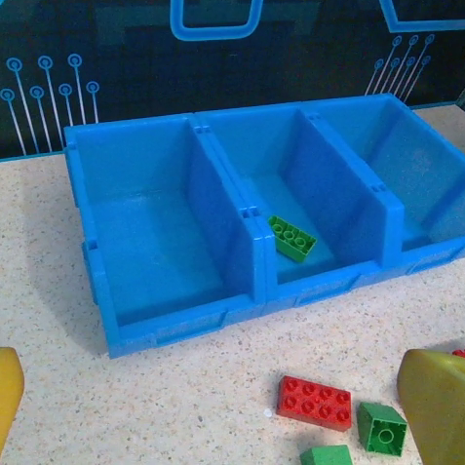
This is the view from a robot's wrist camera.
1. on the wrist cam picture how far up or down is the green brick near (381, 425) from where the fingers aim
Roughly is fine. Don't use digits.
down by twenty-three centimetres
2. Are my finger tips less than 20 centimetres off from the blue tray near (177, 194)?
no
3. State the distance between the gripper fingertips and the red lego near (310, 402). Roughly is fine. Don't use digits.
thirty centimetres
4. Work out how far left or right the green brick near (381, 425) is from the claw. Roughly is fine. Don't use digits.
right by fifteen centimetres
5. tcp to the green brick near (381, 425) along the approach axis, how far
Roughly is fine. Don't use digits.
fifteen centimetres
